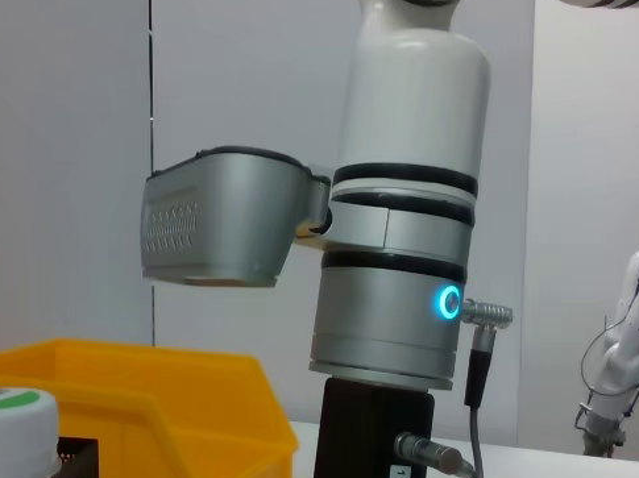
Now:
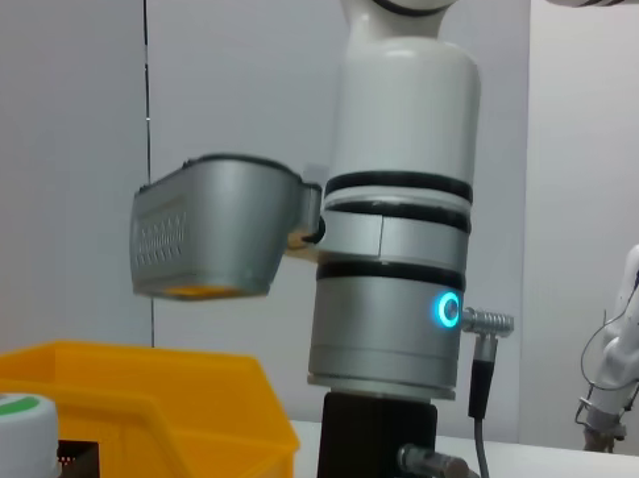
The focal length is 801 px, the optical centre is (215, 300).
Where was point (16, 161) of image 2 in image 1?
[19, 158]
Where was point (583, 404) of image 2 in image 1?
[582, 410]
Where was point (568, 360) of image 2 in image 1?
[568, 365]
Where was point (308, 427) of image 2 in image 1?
[307, 428]
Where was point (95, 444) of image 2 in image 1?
[95, 441]
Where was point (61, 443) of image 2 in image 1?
[61, 439]
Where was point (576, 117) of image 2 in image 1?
[579, 122]
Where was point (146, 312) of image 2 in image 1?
[147, 311]
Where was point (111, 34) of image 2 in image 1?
[116, 33]
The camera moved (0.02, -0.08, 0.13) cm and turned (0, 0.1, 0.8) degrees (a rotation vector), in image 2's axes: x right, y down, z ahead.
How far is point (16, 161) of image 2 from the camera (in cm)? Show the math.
Match in image 1: (19, 158)
Lens distortion: small
With the camera's turn undone = (19, 158) rotated by (0, -0.1, -0.8) degrees = (16, 161)
Shift in x = 16 − 16 = 0 px, too small to triangulate
Estimated depth ≈ 70.9 cm
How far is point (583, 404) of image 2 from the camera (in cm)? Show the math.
Match in image 1: (582, 410)
Lens distortion: small
With the camera's turn undone = (582, 410) rotated by (0, -0.1, -0.8) degrees = (582, 405)
Shift in x = 582 − 583 = -1 px, too small to triangulate
Estimated depth ≈ 193.5 cm
